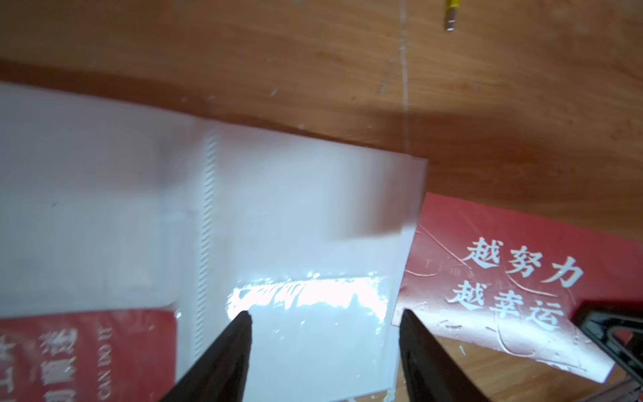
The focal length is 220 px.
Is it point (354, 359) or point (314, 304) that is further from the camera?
point (354, 359)

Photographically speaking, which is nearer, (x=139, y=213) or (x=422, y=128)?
(x=139, y=213)

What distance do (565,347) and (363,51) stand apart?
26.2 centimetres

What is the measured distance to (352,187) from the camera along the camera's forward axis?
0.684 feet

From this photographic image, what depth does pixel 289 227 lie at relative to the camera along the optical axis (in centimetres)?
19.1

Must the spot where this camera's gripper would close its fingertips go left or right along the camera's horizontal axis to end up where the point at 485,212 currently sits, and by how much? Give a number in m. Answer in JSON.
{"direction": "right", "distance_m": 0.116}

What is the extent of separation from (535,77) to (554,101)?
4.7cm

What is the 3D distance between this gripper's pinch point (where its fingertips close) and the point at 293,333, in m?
0.132

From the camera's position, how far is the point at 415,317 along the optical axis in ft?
0.287

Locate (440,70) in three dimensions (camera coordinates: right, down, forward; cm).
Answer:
(12.2, -12.2, 23.2)

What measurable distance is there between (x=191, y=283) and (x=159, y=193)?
0.067 meters

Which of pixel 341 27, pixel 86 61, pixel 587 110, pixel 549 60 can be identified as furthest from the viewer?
pixel 587 110

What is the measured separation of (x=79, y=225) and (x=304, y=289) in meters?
0.164

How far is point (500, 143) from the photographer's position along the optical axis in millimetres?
271

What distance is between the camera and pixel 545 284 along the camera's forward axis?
15.7 cm

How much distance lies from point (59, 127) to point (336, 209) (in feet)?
0.642

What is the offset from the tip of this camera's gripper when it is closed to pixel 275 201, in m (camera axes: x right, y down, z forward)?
(-0.039, -0.047, 0.089)

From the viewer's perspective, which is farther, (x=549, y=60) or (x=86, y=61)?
(x=549, y=60)

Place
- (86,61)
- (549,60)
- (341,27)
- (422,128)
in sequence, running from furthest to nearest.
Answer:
(549,60) > (422,128) > (341,27) > (86,61)

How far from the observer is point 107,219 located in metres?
0.148

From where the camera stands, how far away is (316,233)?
0.199 m

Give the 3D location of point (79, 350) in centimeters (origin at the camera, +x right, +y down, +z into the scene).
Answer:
(-15.9, 9.4, 14.7)

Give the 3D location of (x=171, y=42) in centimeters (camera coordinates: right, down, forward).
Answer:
(-10.6, -10.2, 15.8)

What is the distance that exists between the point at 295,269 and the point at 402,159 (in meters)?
0.143

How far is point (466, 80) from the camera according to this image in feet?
0.801

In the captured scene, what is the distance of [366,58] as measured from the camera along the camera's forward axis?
20.5 centimetres

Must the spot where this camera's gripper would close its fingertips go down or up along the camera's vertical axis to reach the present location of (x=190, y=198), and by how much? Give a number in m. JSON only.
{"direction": "up", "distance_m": 0.050}
